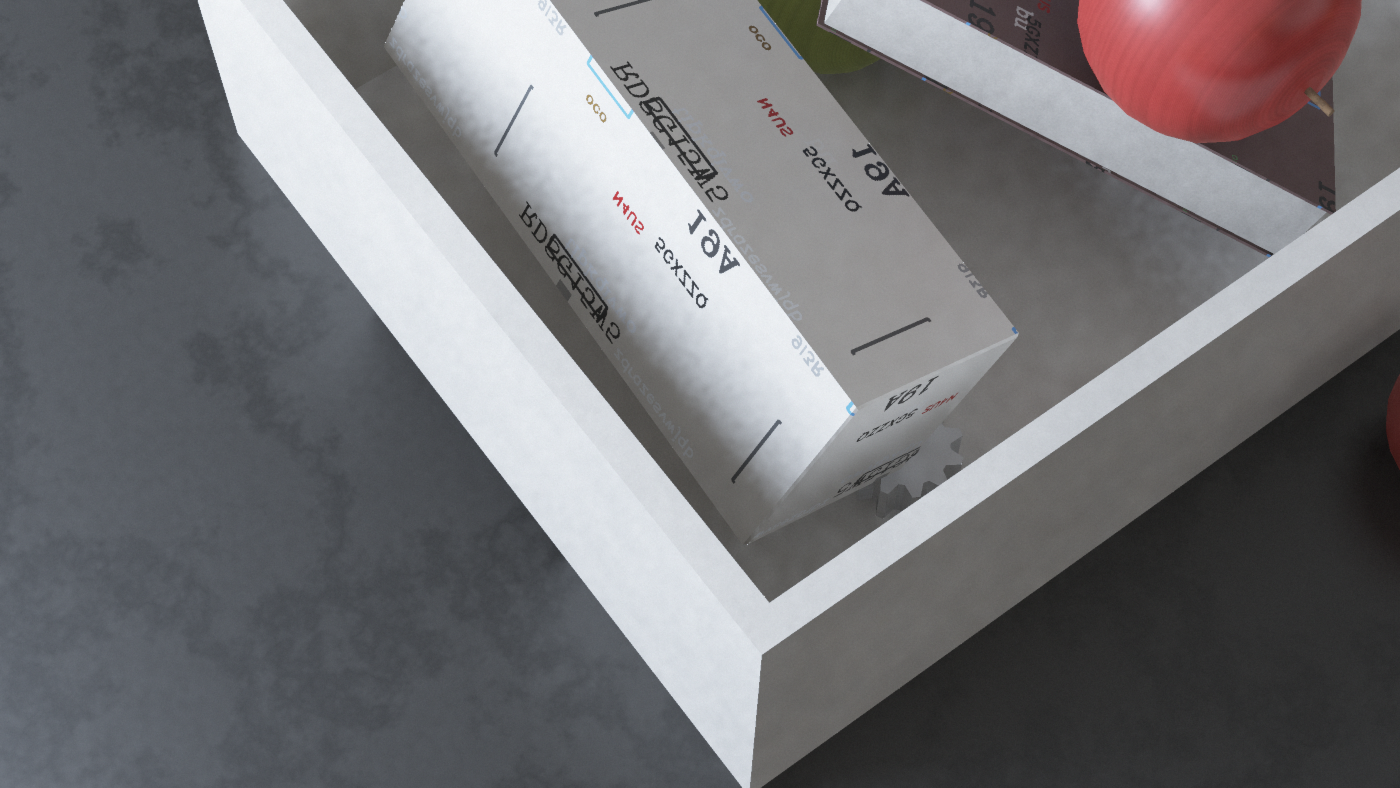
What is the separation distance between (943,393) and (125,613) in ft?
0.880

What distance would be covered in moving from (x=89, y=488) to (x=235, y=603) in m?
0.065

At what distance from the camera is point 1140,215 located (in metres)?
0.800

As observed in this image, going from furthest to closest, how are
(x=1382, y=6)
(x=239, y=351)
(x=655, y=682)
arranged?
(x=1382, y=6)
(x=239, y=351)
(x=655, y=682)

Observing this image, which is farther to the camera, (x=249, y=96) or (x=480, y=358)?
(x=249, y=96)

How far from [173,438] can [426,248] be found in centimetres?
14.4

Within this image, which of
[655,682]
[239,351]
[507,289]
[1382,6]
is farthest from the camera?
[1382,6]

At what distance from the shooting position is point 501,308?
0.647m

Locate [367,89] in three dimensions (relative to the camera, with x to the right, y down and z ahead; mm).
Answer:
(-118, -108, 822)

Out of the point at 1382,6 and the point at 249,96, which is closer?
the point at 249,96

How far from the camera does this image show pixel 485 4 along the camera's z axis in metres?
0.699

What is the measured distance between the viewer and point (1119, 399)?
0.635 metres

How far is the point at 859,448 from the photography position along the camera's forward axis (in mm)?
674

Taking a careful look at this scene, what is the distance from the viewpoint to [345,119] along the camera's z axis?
676mm

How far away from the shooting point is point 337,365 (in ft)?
2.539

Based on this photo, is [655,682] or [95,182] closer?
[655,682]

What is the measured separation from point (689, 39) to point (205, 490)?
218 millimetres

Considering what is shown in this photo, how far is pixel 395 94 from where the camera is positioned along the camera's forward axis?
82.1 cm

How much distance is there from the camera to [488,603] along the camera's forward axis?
0.735 meters

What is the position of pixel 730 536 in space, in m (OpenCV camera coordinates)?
(0.010, 0.046, 0.743)

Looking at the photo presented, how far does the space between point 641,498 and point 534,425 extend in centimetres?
6.7

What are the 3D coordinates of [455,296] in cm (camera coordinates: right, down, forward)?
(-7.1, -2.8, 67.0)

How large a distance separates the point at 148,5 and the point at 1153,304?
37.6 cm
